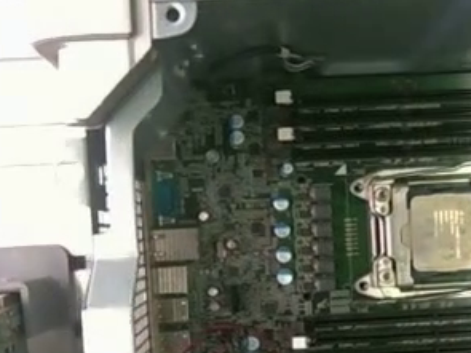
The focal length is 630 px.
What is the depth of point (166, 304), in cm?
34.0
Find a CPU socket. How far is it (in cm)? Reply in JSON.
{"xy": [439, 218], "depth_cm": 35.3}
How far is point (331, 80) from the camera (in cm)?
35.3
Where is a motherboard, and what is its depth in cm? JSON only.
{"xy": [380, 253], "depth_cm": 35.6}
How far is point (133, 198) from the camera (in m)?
0.222
